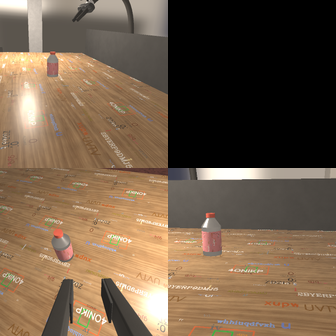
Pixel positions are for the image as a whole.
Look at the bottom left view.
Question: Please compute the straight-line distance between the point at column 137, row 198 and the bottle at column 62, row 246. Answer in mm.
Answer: ~494 millimetres

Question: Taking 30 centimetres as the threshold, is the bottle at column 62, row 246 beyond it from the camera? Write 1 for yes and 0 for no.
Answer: 1

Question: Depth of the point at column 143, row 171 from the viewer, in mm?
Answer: ~2373 millimetres

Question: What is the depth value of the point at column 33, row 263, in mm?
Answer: ~539 millimetres

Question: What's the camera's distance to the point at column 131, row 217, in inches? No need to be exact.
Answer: ~25 inches

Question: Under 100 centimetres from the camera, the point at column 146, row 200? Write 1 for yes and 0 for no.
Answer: 1

